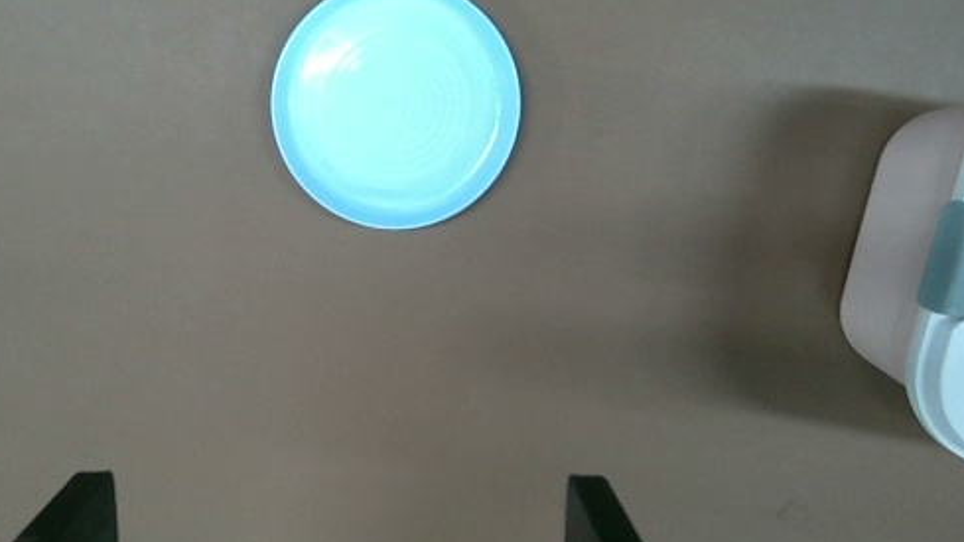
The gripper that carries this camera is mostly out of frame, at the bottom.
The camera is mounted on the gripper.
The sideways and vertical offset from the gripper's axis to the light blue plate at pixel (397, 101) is 0.6 in to the right and 4.8 in up.
